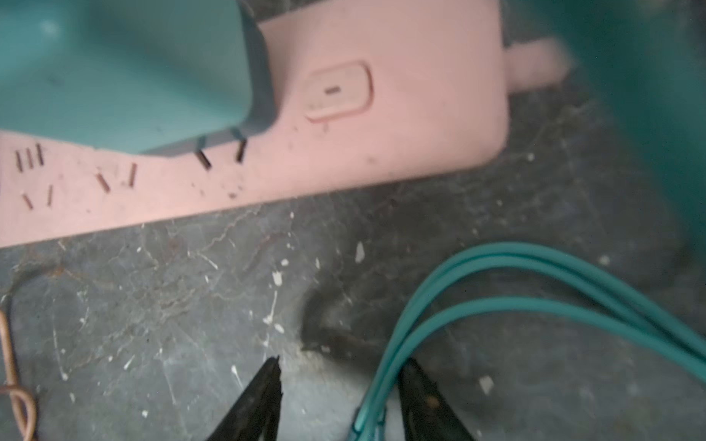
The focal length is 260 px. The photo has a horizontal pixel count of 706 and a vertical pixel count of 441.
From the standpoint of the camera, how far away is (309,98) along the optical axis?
6.6cm

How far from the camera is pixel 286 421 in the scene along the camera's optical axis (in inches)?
2.83

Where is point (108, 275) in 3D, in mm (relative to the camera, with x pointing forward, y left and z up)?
(125, 124, -26)

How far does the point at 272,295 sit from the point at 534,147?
10.5 centimetres

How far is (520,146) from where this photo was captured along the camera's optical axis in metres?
0.081

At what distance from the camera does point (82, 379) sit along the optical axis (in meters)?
0.138

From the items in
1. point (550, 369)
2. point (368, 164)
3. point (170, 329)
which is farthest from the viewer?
point (170, 329)

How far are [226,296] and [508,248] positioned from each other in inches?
4.40

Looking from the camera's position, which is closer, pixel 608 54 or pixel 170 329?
pixel 608 54

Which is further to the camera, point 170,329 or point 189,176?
point 170,329

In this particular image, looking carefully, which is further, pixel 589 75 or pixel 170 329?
pixel 170 329

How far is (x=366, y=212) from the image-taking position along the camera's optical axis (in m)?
0.093

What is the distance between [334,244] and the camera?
97mm

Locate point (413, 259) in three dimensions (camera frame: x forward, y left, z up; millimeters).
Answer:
(91, -21, -13)

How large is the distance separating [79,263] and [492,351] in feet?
0.645

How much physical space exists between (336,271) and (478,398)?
6.6 cm

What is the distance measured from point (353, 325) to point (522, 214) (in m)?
0.069

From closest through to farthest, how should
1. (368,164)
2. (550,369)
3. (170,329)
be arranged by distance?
(368,164) → (550,369) → (170,329)

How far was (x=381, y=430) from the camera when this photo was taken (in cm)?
10.0

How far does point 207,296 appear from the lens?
11.3cm

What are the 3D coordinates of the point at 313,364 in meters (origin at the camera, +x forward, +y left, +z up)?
(0.105, 0.016, -0.056)

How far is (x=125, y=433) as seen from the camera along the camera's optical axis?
0.443ft

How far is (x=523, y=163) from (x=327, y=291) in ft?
0.256
